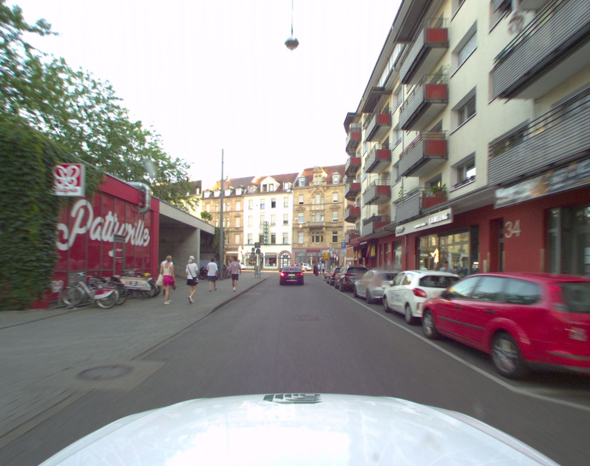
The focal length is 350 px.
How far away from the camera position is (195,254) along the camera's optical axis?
28.3 m

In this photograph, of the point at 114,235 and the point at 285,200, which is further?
the point at 285,200

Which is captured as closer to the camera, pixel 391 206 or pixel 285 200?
pixel 391 206

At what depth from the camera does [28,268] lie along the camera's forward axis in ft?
32.4

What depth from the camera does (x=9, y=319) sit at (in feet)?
29.1

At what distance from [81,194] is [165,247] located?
18021mm

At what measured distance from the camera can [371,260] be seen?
1350 inches

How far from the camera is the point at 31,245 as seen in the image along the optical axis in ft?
32.5

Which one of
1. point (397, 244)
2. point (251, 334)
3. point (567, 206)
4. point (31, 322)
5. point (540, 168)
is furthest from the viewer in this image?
point (397, 244)

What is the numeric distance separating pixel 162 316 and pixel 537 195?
36.1ft

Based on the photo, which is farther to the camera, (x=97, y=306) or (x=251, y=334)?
(x=97, y=306)

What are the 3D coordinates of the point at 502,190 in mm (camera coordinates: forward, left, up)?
(11114, -6444, 1279)

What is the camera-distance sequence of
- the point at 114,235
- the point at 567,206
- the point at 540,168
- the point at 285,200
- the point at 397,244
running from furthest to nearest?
1. the point at 285,200
2. the point at 397,244
3. the point at 114,235
4. the point at 567,206
5. the point at 540,168

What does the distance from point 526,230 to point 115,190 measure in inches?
629

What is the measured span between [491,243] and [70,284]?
49.8 feet

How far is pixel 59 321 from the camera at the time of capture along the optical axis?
8807 mm

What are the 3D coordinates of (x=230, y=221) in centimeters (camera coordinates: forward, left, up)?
(7798, 1454, 239)

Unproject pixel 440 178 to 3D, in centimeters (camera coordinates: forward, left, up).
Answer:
(1964, -799, 287)

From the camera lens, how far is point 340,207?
68205mm

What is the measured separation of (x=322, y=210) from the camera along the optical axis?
6975 centimetres

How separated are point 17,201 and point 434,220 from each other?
1564 centimetres

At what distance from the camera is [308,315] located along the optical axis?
418 inches

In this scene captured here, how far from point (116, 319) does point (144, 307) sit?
7.66ft
